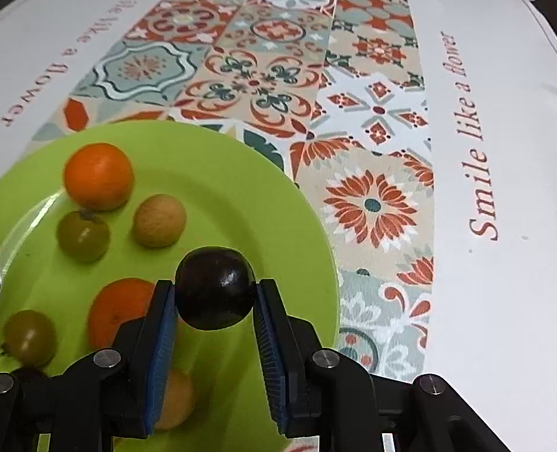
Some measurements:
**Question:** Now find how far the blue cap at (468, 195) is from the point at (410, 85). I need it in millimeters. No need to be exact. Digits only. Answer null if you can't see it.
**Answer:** null

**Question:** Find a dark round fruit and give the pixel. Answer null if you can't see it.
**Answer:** (216, 288)

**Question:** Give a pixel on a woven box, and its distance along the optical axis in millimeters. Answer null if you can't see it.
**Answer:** null

